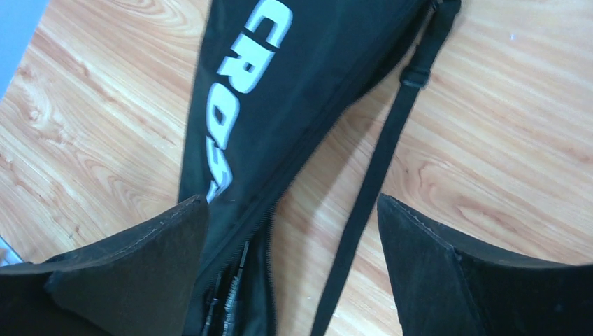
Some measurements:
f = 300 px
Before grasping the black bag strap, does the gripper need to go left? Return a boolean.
false
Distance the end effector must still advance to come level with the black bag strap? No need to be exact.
around 0.15 m
